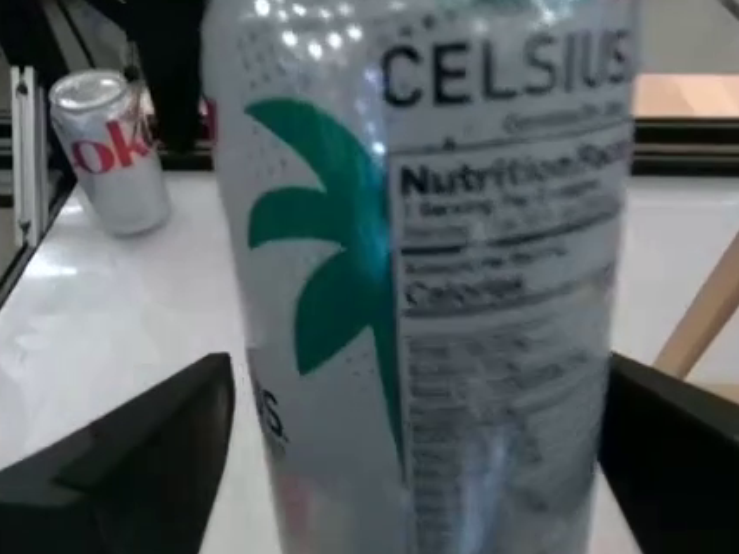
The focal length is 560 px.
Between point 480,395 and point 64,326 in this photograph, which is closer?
point 480,395

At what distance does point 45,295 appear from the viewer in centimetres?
44.4

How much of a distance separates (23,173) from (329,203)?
531 mm

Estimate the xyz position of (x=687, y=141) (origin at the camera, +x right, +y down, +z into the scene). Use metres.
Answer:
(0.305, -0.130, 0.545)

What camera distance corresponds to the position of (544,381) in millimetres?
74

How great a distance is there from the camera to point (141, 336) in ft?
1.360

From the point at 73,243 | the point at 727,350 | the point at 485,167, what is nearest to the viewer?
the point at 485,167

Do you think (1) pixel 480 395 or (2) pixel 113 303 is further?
(2) pixel 113 303

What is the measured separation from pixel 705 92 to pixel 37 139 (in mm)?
677

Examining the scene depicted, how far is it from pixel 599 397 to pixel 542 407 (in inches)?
0.52

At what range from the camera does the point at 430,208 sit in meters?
0.064

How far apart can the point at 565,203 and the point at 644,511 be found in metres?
0.053

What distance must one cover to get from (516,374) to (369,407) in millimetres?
19

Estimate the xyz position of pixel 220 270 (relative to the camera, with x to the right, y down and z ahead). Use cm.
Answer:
(-12.3, -0.5, 46.0)

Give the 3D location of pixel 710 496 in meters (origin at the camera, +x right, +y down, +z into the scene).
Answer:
(0.044, 0.028, 0.072)

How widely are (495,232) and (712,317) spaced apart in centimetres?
28.1

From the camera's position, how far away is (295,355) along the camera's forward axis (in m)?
0.075

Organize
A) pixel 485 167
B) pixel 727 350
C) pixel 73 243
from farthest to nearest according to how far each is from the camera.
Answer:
pixel 73 243 → pixel 727 350 → pixel 485 167

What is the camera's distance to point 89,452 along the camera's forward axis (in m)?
0.065

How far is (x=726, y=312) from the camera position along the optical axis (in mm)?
288

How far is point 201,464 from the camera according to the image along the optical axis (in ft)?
0.282

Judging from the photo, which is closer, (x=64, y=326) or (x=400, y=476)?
(x=400, y=476)

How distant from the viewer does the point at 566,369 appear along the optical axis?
0.076 metres
